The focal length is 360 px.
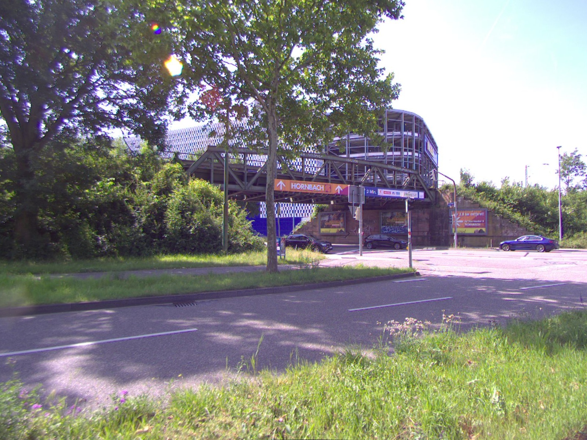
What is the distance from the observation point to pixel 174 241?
20380mm

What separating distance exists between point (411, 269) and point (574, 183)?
45.0 metres

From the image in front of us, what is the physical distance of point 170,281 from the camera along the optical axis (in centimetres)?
1060

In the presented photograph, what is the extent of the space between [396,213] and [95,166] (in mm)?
33002

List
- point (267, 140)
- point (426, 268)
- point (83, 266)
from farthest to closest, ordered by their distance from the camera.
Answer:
1. point (426, 268)
2. point (83, 266)
3. point (267, 140)

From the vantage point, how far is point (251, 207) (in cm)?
6467

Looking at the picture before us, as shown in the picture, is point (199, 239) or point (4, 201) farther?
point (199, 239)

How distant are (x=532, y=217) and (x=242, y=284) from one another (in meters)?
40.6

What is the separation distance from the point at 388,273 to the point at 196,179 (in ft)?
56.4

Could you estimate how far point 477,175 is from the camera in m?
43.8

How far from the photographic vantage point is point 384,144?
1403 centimetres

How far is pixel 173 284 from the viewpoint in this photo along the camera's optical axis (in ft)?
31.0

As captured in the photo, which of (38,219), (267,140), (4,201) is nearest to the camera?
(267,140)

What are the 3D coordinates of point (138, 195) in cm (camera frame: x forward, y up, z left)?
(2153, 137, 896)

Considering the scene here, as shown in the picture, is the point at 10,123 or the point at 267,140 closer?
the point at 267,140

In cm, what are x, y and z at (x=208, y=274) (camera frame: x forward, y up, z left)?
(1169, -168, 269)

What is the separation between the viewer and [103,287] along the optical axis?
28.9 ft

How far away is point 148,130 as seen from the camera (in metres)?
15.9

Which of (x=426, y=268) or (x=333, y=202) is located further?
(x=333, y=202)

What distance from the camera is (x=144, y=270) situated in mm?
13494

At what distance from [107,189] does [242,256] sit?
29.0ft

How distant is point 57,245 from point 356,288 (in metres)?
15.4

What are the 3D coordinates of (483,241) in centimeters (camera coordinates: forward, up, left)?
(3882, -228, -2103)
